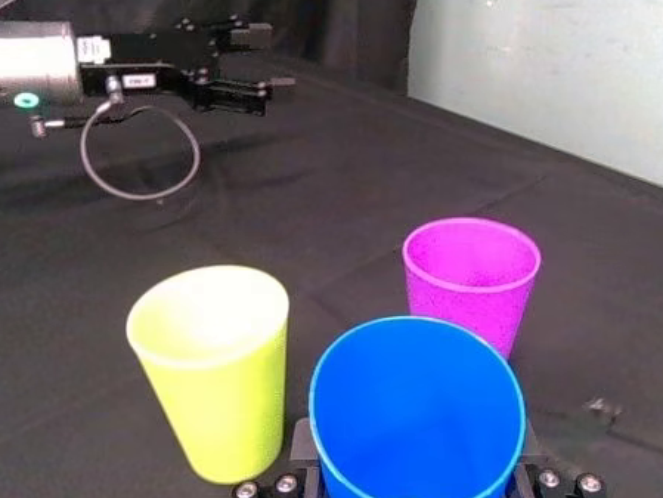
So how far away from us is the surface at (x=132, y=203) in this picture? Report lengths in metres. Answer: 0.501
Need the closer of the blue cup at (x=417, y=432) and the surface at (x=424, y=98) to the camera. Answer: blue cup at (x=417, y=432)
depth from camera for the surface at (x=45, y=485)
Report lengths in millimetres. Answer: 269
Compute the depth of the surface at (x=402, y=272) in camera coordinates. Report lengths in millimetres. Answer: 401
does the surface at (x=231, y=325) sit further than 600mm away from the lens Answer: Nope.
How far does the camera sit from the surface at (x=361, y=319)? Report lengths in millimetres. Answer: 360
